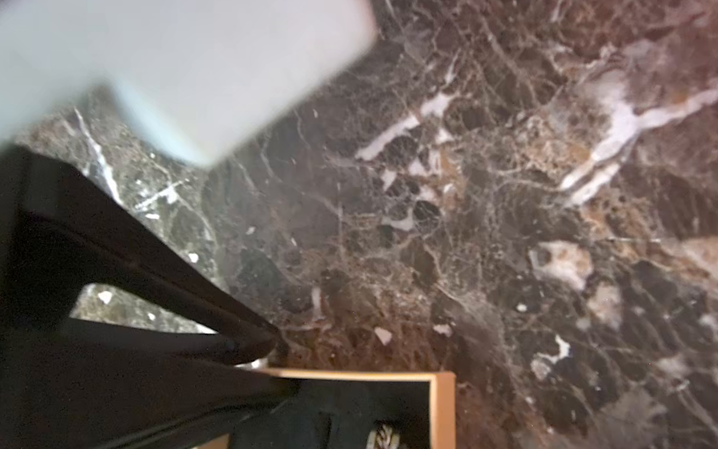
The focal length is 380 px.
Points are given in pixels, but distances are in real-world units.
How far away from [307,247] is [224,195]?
0.050 m

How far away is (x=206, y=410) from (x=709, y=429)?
0.390 feet

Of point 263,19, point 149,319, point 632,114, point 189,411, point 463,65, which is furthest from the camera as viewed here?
point 149,319

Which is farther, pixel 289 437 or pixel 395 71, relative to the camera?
pixel 395 71

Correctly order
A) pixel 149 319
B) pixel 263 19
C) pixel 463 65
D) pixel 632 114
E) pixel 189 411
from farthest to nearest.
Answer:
pixel 149 319
pixel 463 65
pixel 632 114
pixel 189 411
pixel 263 19

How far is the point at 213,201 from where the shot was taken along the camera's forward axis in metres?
0.172

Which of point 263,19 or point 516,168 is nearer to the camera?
point 263,19

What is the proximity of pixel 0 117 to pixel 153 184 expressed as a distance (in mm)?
173

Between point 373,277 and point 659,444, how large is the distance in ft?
0.287

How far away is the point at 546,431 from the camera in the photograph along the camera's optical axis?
98 millimetres

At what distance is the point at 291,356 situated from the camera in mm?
135

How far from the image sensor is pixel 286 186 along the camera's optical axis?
0.157 metres

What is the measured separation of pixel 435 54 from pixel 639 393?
118 millimetres

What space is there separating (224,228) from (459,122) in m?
0.103

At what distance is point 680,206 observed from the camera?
0.099m

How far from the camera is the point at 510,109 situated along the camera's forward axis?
0.126m

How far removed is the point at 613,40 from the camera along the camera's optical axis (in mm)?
119

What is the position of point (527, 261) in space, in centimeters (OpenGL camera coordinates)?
(5.0, -1.0, -11.2)

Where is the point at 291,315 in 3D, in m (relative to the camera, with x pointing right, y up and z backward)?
(-0.025, -0.032, -0.140)

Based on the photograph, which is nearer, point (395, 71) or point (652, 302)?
point (652, 302)

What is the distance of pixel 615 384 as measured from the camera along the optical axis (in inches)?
3.71

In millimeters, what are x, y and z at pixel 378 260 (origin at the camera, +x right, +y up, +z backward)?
(7, -12, -132)

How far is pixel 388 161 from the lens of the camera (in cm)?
14.1
